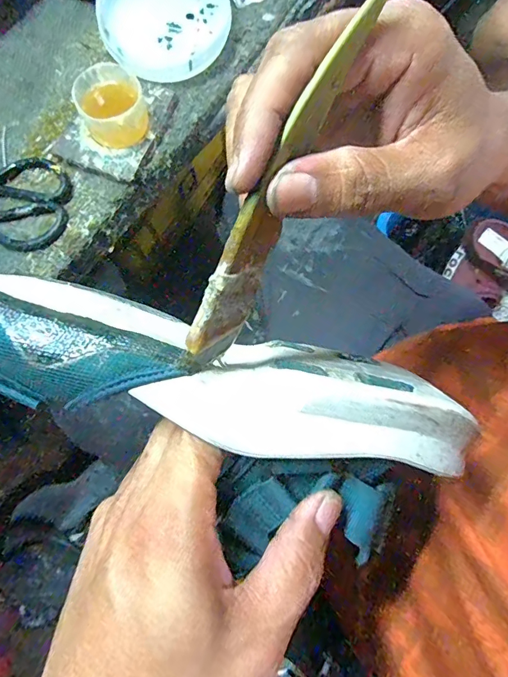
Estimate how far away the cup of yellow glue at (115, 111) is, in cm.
44.7
